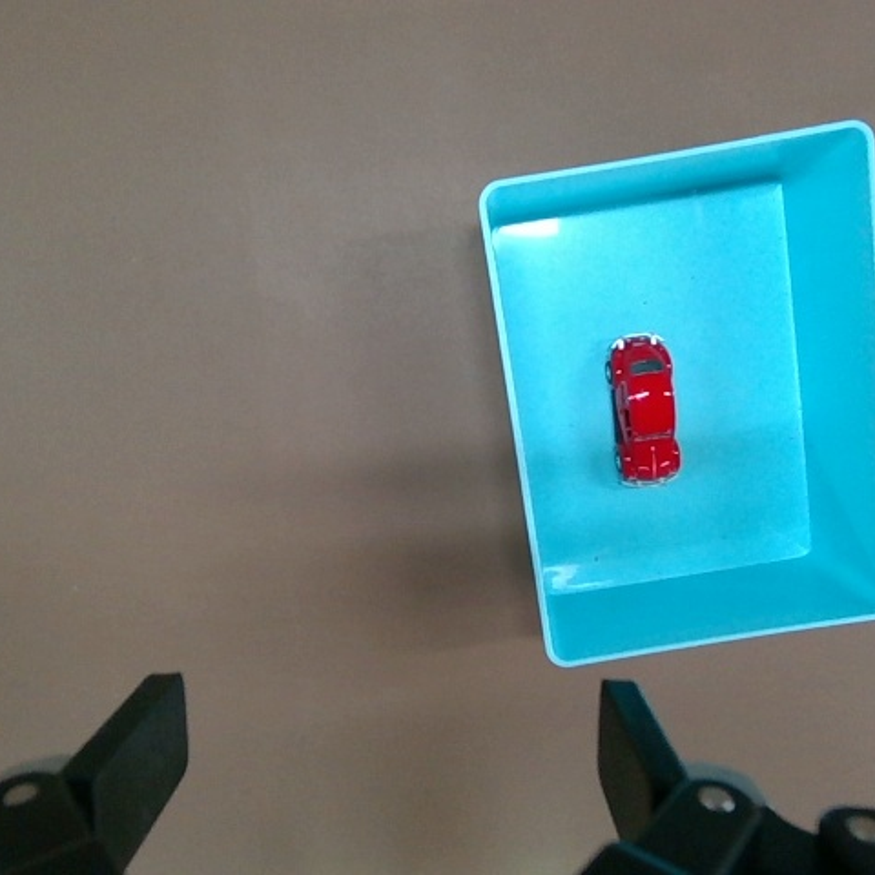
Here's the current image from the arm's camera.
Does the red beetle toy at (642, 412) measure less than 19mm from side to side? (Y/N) N
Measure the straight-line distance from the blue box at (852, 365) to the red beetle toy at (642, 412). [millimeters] around 141mm
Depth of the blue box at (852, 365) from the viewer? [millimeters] around 473mm
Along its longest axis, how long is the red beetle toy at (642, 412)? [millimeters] around 110mm
